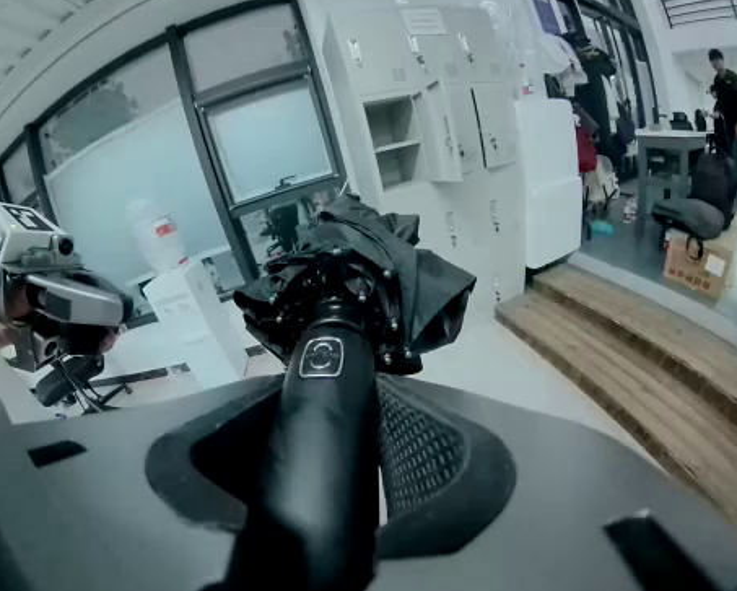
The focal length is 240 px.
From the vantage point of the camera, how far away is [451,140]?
837 millimetres

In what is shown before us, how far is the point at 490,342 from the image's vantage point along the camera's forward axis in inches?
56.47

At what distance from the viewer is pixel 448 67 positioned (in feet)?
2.872

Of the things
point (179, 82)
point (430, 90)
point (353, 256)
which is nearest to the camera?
point (353, 256)

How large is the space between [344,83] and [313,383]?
1304 mm

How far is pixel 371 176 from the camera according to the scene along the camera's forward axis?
1058 mm

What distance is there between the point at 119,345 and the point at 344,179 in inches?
91.18

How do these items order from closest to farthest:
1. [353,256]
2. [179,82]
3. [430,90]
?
[353,256] < [430,90] < [179,82]

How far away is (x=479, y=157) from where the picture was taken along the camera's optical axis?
1.107 meters

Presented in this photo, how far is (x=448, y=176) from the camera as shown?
959 mm

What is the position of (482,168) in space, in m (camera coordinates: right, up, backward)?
(0.614, 0.642, -1.139)

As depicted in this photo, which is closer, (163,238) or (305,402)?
(305,402)

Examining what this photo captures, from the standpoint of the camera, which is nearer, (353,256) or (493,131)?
(353,256)

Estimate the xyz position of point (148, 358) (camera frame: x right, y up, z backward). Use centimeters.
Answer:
(-177.3, -59.1, -155.7)

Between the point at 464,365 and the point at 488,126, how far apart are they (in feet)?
4.203

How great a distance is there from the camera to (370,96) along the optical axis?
34.36 inches

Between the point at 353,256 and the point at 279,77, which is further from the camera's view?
the point at 279,77

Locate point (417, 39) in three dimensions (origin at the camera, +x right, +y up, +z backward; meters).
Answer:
(0.274, 1.168, -0.786)

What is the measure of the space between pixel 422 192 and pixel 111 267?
2.475 meters

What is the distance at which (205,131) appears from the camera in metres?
1.225

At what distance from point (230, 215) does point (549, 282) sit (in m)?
2.217

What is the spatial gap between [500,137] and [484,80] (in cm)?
31.1

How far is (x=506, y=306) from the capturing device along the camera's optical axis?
1534 mm
